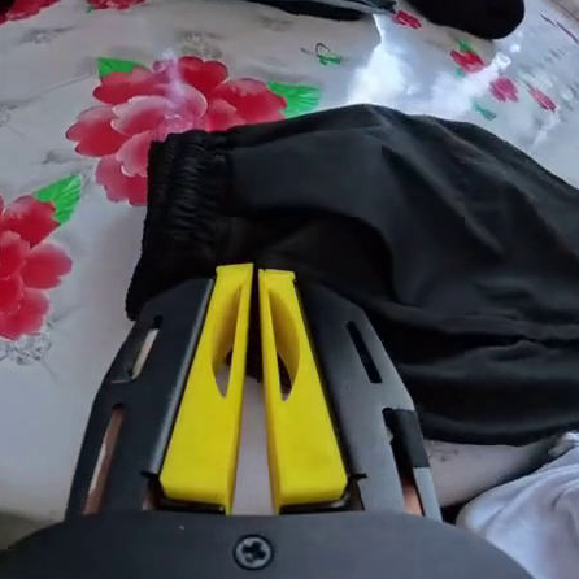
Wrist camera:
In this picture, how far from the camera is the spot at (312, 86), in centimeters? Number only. 41.5
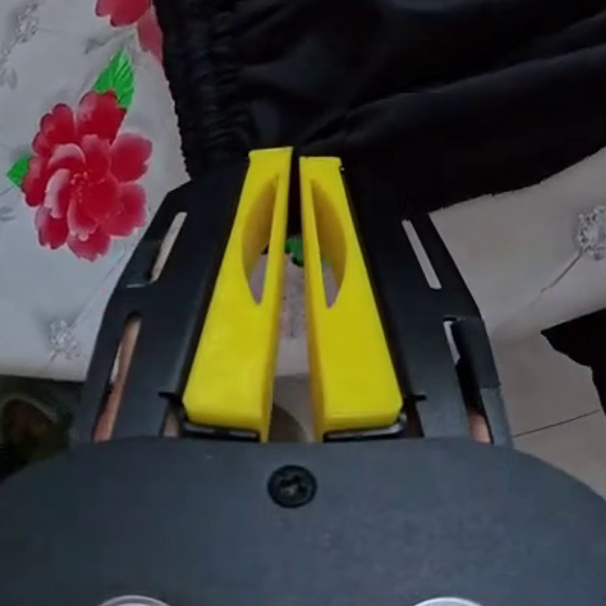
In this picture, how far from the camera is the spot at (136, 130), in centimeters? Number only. 31.3
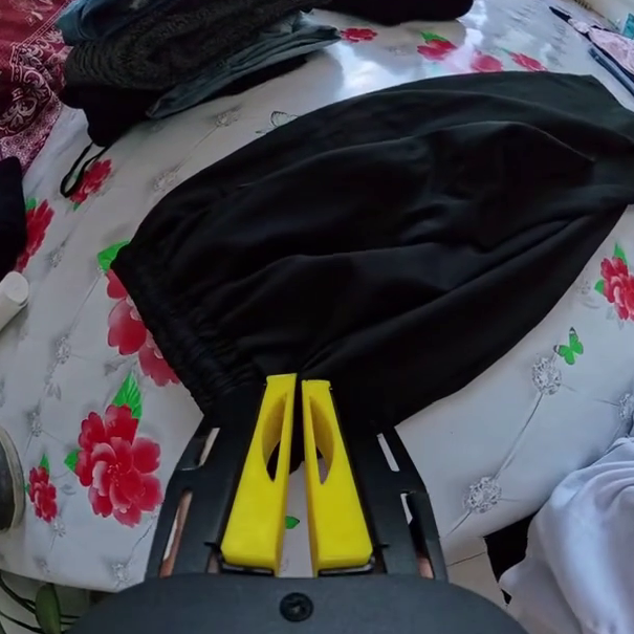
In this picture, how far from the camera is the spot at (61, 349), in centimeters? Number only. 32.0
